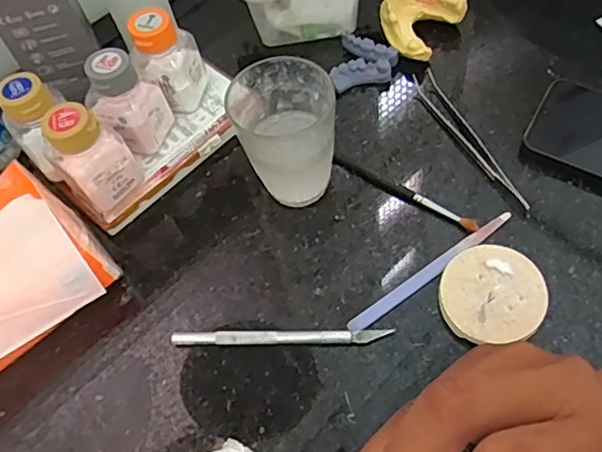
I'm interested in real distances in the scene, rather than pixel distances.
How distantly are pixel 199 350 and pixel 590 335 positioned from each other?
0.251 meters

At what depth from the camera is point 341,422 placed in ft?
1.143

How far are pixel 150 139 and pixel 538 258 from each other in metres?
0.286

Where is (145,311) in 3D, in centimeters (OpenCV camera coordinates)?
(-10.3, 5.8, 40.2)

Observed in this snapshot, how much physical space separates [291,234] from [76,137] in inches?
5.94

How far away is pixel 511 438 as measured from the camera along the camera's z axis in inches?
6.31

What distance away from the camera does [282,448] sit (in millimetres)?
345

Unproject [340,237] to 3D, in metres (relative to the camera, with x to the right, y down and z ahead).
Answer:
(0.029, 0.008, 0.412)

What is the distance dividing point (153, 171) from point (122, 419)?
0.570 feet

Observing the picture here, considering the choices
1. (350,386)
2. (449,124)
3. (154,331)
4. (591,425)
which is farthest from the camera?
(449,124)

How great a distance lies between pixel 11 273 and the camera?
1.189 ft

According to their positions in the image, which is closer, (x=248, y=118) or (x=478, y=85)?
(x=248, y=118)

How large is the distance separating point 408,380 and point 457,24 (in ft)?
1.050

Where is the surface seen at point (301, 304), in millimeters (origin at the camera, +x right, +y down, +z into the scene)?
(1, 53, 390)

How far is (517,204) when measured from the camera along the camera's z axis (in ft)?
1.312

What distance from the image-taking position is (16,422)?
37.6 centimetres

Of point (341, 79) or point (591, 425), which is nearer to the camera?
point (591, 425)

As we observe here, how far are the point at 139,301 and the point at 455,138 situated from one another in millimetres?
260

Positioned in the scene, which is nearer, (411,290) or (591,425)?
(591,425)

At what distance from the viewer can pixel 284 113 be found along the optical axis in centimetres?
41.2

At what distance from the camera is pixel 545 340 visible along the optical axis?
35.9 centimetres

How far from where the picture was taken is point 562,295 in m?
0.369

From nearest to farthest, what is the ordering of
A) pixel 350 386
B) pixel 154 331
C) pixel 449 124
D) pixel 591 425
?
pixel 591 425 < pixel 350 386 < pixel 154 331 < pixel 449 124
